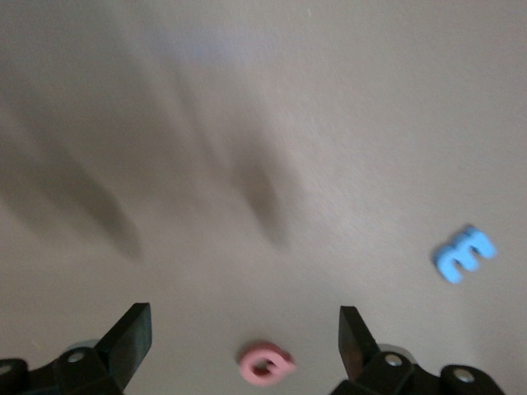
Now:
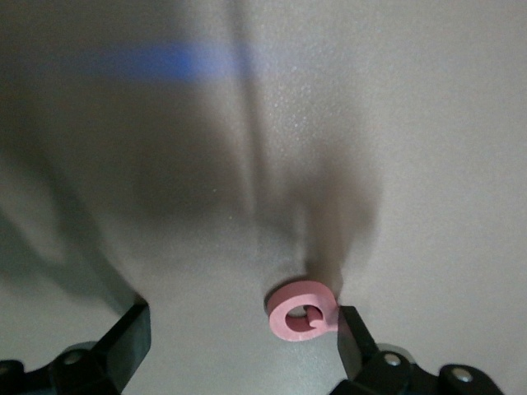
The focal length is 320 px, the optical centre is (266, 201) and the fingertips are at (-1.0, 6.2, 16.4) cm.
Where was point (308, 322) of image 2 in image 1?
[270, 372]
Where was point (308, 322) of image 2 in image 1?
[270, 372]
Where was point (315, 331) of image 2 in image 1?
[276, 378]
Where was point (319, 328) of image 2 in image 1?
[279, 376]
